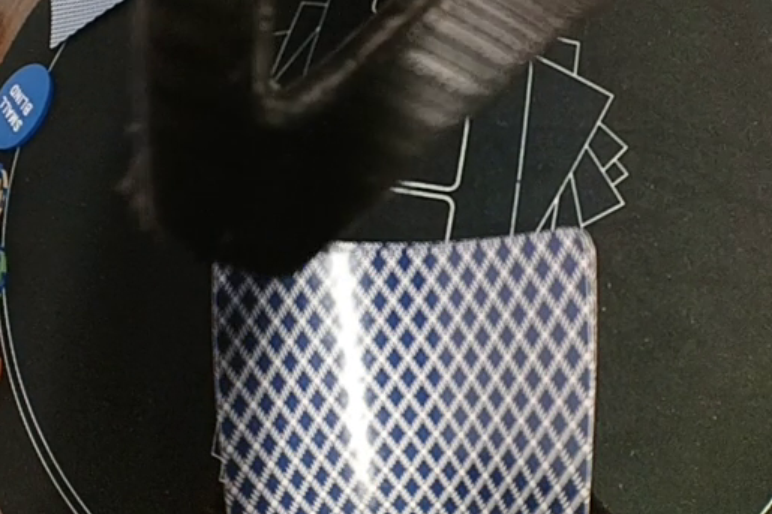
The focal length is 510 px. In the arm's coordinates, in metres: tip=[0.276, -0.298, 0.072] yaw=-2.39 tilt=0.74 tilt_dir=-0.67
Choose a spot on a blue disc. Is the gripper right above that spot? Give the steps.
Blue disc: at (21, 105)
Going straight down, the gripper lands at: (405, 480)
Error right in the picture ≈ -0.203 m
Error up in the picture ≈ 0.137 m
Picture right, in the arm's axes = (cos(yaw), sin(yaw)) = (cos(-2.39), sin(-2.39)) = (-0.731, -0.683)
Picture up, in the arm's axes = (-sin(yaw), cos(yaw)) = (0.683, -0.731)
Move = error right × picture right + error up × picture up = -0.203 × (-0.731, -0.683) + 0.137 × (0.683, -0.731) = (0.242, 0.039) m
Goal = tip + move = (0.276, -0.298) + (0.242, 0.039) = (0.518, -0.259) m
Length of the move = √(0.242² + 0.039²) = 0.245 m
Lined up (within 0.02 m)? 0.245 ≥ 0.02, so no
